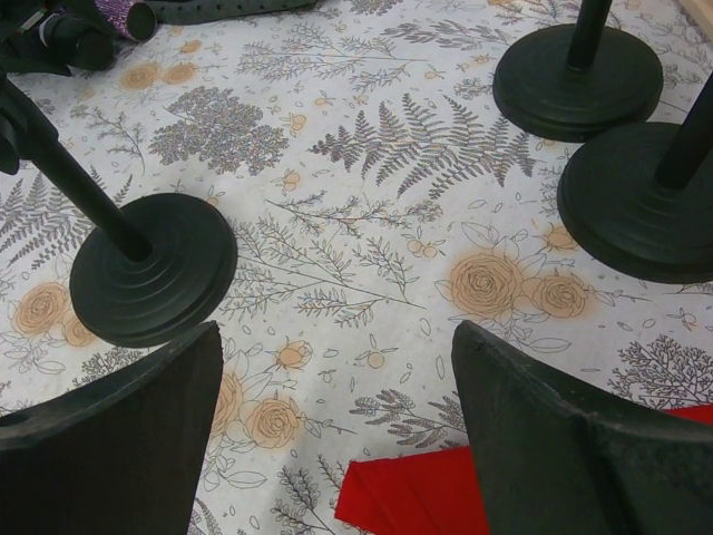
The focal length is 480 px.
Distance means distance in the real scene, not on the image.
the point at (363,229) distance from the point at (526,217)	0.101 m.
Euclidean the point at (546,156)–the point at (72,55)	0.413 m.
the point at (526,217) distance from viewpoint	0.300 m.
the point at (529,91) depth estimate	0.335 m.
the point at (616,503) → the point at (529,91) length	0.323 m.
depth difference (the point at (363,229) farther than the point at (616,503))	0.251 m.
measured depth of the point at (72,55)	0.425 m.
